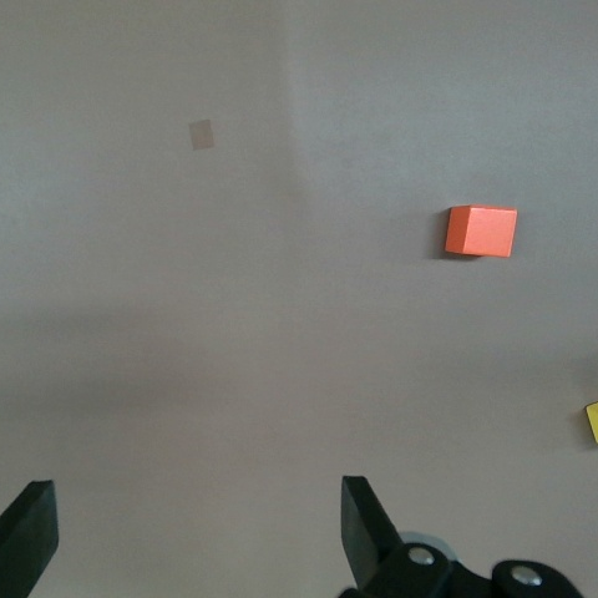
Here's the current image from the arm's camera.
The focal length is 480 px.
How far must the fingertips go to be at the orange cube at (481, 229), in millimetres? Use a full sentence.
The distance from the fingertips to the orange cube at (481, 229) is 434 mm.
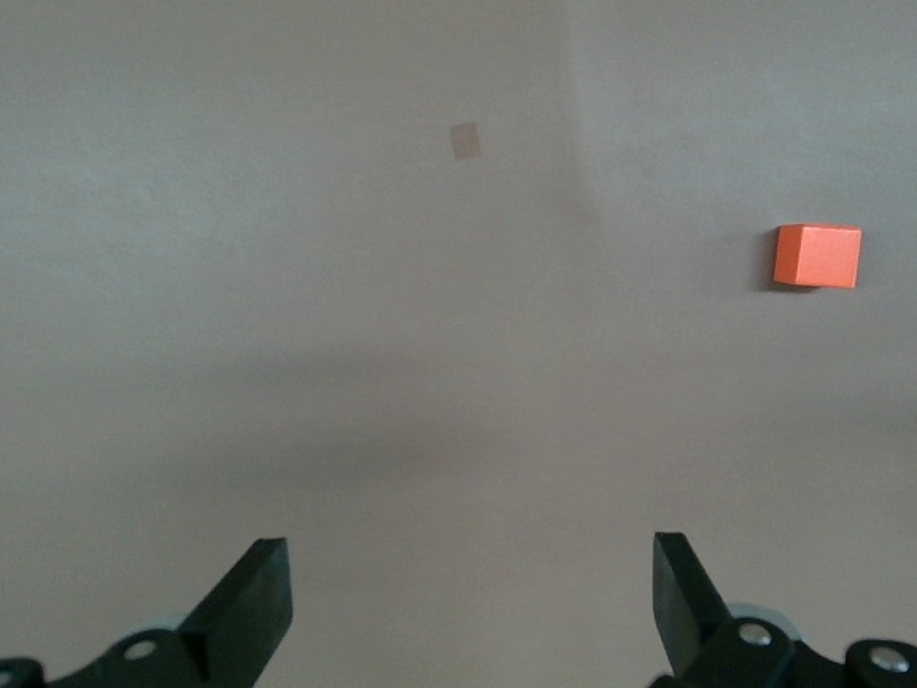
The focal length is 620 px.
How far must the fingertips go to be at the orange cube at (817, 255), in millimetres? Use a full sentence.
The distance from the fingertips to the orange cube at (817, 255) is 427 mm.
